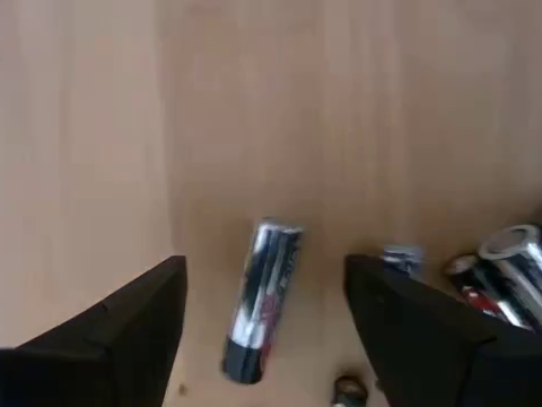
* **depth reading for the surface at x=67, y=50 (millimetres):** 109
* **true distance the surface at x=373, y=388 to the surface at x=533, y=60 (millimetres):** 99
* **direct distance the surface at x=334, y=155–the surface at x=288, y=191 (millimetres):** 16
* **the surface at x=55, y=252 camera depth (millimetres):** 122
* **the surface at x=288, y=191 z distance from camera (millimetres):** 107
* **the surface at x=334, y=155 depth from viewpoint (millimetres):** 104
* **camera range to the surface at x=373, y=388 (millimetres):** 113
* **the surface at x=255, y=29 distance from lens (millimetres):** 101
